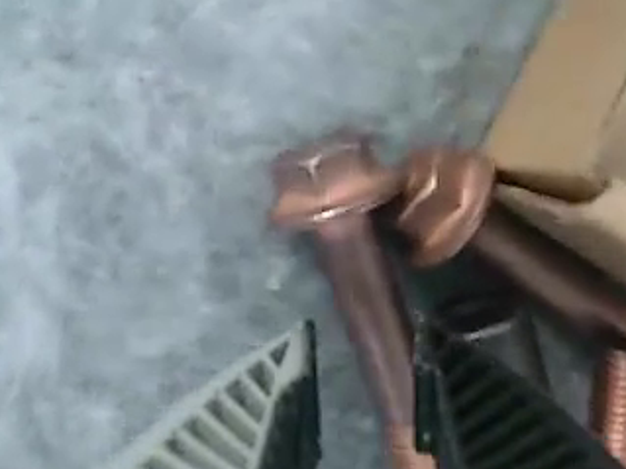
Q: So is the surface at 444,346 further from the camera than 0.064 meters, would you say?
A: yep
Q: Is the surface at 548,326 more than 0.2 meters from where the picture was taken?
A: nope
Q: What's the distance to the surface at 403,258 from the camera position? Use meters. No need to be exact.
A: 0.13 meters
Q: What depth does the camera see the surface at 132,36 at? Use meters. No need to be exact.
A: 0.13 meters
